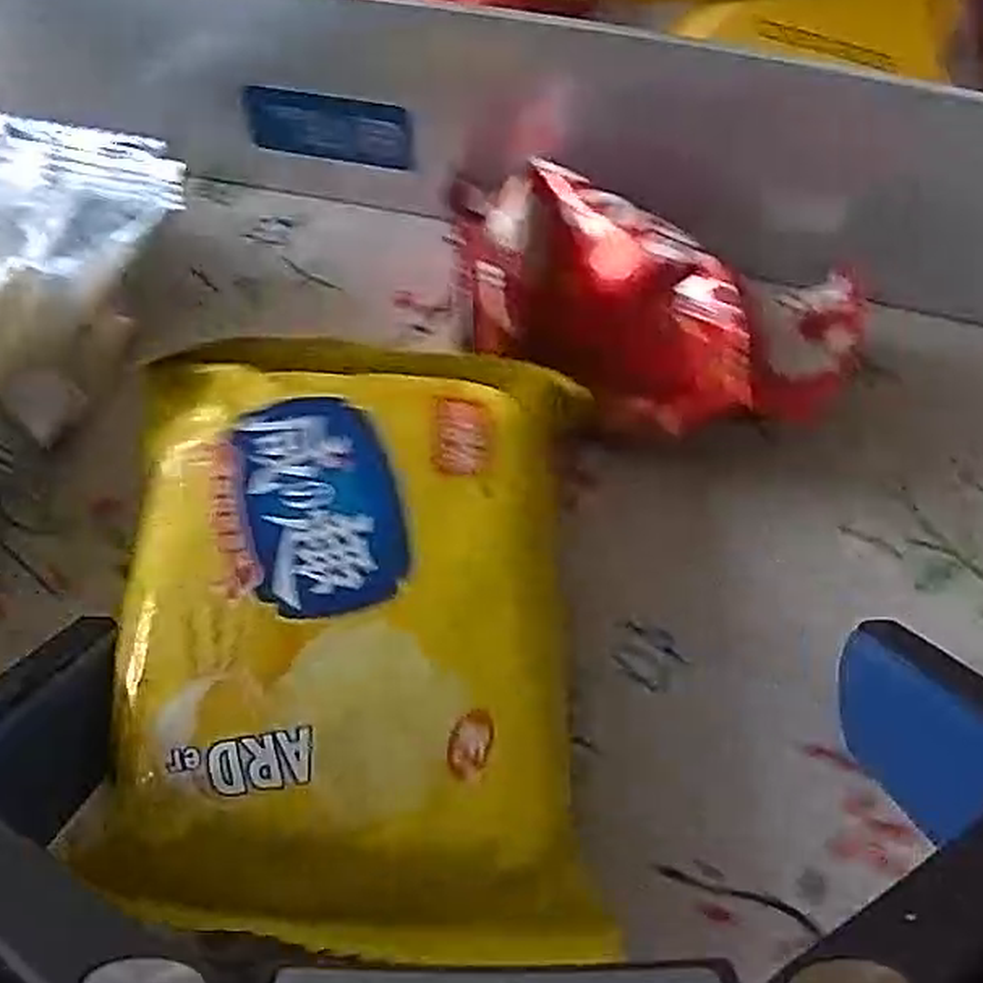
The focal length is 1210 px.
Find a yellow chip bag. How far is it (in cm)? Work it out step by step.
Location: (345, 630)
Edges: (118, 628), (569, 672)
Size in the image = √((569 - 118)² + (672 - 628)²) = 453 px
True size ≈ 5.2 cm
Depth = focal length × true size / size in the image = 1210 × 5.2 / 453 = 13.9 cm
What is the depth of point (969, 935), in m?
0.059
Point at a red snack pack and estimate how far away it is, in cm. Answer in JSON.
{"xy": [646, 306], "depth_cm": 16.7}
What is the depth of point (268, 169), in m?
0.217
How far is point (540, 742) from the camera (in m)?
0.128
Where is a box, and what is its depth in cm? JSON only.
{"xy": [436, 127], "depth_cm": 19.9}
